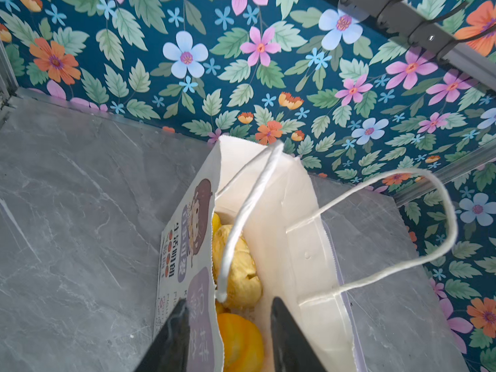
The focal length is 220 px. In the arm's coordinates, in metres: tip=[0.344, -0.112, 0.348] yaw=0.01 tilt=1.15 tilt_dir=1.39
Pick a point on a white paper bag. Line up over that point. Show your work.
White paper bag: at (292, 253)
Going straight down, the gripper lands at: (144, 350)
Offset right in the image ≈ 0.117 m
Offset up in the image ≈ 0.074 m
Image right, in the arm's axes = (cos(yaw), sin(yaw)) = (cos(0.01), sin(0.01)) = (1.000, 0.010)
Image up, in the arm's axes = (-sin(yaw), cos(yaw)) = (-0.010, 1.000)
Move = offset right · image right + offset up · image up = 0.117 · (1.000, 0.010) + 0.074 · (-0.010, 1.000) = (0.116, 0.075) m
Goal = tip + move = (0.344, -0.112) + (0.116, 0.075) = (0.460, -0.037) m
Distance to move = √(0.116² + 0.075²) = 0.138 m
Lined up before the move (within 0.02 m)? 0.138 ≥ 0.02, so no
